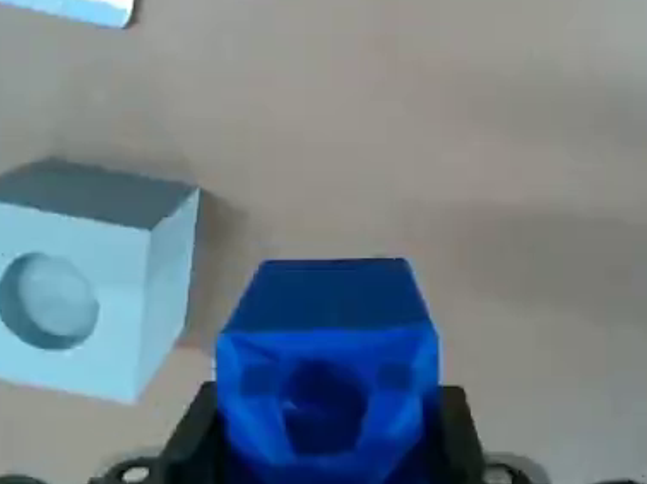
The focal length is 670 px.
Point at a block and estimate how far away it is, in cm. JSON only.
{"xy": [72, 253], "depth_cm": 29.9}
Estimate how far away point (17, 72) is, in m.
0.356
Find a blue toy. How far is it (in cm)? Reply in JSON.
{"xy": [327, 356], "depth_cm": 13.7}
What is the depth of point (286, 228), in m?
0.376
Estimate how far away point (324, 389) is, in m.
0.138
